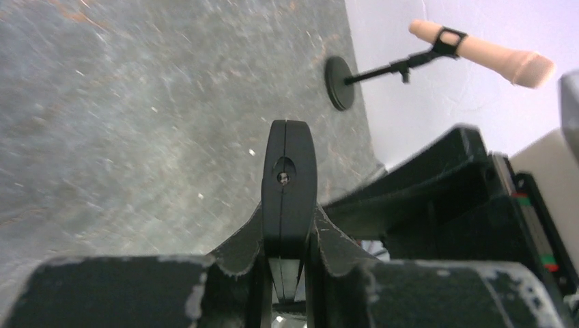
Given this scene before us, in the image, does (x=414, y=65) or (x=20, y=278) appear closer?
(x=20, y=278)

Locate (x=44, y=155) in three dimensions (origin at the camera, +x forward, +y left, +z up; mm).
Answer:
(203, 174, 6)

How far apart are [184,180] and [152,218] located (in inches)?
1.87

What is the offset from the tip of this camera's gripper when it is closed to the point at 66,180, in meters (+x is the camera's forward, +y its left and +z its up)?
(0.062, 0.163, 0.008)

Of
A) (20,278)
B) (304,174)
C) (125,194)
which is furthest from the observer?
(125,194)

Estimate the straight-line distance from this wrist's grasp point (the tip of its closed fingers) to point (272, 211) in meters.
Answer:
0.07

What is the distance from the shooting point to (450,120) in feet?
2.37

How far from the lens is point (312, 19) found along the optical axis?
564 millimetres

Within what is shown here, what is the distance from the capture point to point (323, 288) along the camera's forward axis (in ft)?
0.20

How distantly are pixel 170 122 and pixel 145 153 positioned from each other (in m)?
0.04

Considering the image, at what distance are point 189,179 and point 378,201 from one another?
20.8 cm

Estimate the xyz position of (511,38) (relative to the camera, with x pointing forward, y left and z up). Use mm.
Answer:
(626, -468, 270)

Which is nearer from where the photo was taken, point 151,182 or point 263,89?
point 151,182

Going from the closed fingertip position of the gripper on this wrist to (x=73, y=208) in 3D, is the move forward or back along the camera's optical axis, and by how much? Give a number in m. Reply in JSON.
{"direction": "forward", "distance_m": 0.064}

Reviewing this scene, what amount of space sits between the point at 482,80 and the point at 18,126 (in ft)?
2.61

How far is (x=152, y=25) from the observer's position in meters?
0.28

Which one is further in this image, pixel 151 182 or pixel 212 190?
pixel 212 190

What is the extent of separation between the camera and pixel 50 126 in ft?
0.68

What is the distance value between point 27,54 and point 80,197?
10.4 cm

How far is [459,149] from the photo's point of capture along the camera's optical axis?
13.1cm

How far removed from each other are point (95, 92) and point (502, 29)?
2.508ft

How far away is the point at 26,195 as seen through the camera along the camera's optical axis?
0.19 meters

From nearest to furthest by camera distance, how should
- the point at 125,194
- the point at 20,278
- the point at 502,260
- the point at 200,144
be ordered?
1. the point at 502,260
2. the point at 20,278
3. the point at 125,194
4. the point at 200,144

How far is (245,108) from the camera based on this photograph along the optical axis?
0.38 m

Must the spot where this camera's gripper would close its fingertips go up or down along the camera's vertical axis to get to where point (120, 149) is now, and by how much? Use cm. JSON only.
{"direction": "up", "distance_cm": 3.2}

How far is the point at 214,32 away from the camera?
1.141ft

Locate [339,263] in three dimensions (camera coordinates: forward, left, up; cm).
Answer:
(7.1, -1.1, -2.4)
